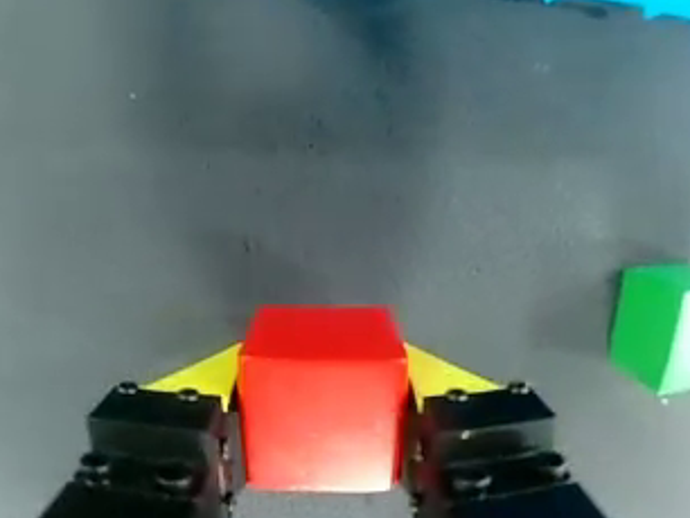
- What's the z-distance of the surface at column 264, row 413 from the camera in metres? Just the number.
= 0.089
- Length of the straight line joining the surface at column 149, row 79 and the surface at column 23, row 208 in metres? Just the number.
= 0.055
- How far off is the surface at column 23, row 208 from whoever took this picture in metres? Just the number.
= 0.115
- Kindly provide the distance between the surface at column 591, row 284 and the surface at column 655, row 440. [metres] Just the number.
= 0.076
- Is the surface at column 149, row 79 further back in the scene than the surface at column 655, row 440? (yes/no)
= no
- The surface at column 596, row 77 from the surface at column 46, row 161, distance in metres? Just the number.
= 0.154
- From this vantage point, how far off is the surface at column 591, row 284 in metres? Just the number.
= 0.123
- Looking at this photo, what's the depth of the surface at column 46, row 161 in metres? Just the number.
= 0.112
